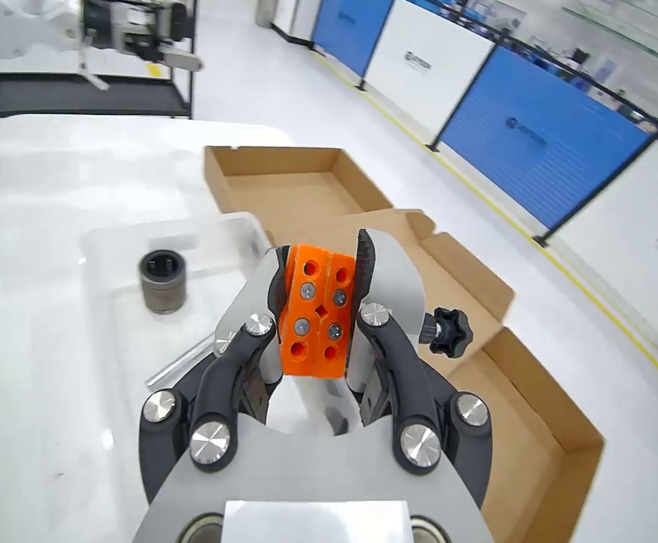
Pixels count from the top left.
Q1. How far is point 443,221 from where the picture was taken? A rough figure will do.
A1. ~2.0 meters.

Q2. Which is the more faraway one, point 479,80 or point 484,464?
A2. Point 479,80.

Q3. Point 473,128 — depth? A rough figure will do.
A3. ~2.5 meters.

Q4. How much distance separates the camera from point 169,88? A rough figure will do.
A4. ~1.4 meters.

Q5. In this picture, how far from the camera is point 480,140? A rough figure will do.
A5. ~2.5 meters.

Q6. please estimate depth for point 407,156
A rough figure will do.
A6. ~2.5 meters.

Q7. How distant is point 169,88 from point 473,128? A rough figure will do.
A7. ~2.4 meters.

